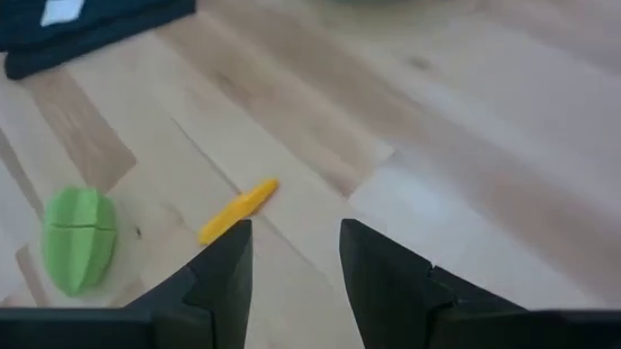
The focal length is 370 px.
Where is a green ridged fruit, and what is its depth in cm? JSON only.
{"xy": [80, 222], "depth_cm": 25.4}
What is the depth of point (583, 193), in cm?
19.0
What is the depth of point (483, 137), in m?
0.216
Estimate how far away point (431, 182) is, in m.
0.217
